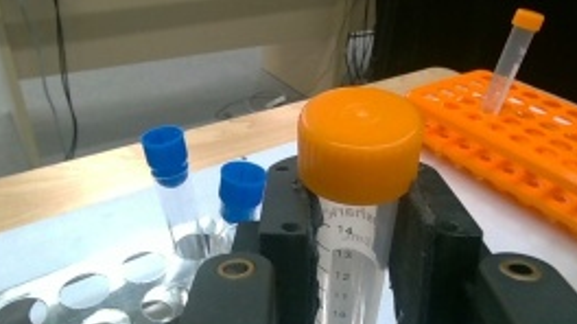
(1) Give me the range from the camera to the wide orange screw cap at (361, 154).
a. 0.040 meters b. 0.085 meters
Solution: b
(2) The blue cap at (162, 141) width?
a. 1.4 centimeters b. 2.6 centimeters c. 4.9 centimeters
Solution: a
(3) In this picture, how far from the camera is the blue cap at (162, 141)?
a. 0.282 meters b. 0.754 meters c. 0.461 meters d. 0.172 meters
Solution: d
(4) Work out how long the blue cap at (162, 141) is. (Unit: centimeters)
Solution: 2.2 centimeters.
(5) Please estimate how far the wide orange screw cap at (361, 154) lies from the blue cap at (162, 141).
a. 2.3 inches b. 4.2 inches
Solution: b
